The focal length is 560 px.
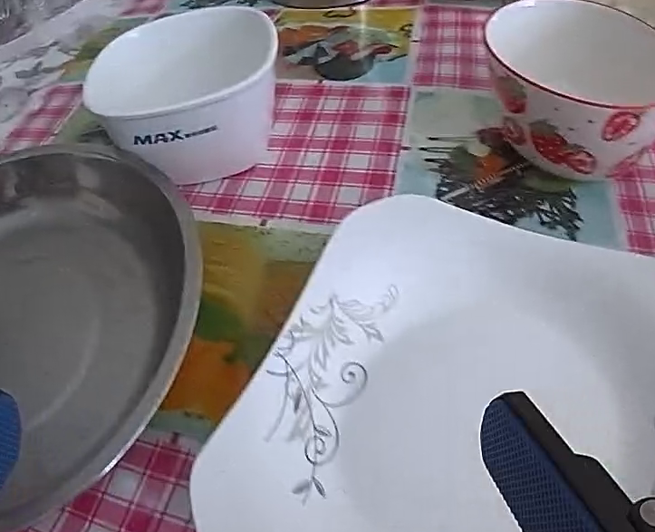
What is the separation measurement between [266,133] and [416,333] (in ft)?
0.47

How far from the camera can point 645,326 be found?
0.638 feet

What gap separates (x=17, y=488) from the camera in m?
0.19

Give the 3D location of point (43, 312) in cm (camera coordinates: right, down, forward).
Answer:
(-14.2, 2.5, 25.4)

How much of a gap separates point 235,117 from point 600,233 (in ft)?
0.63

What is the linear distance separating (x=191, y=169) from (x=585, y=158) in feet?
0.67

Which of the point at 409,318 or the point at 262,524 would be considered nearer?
the point at 262,524

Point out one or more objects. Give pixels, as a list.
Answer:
- white square plate [472,407]
- white max bowl [187,103]
- strawberry bowl [581,90]

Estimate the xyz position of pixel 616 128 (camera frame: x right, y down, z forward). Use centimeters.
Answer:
(13.5, -6.0, 22.6)

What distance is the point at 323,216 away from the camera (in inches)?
10.98

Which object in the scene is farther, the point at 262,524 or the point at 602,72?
the point at 602,72

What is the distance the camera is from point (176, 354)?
0.639ft

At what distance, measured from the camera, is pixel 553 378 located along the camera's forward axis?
203mm

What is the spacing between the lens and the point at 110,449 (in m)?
0.17

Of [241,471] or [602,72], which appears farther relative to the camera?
[602,72]

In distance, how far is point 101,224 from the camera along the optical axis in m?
0.28

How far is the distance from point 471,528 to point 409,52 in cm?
30.8

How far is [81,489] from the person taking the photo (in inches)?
6.36
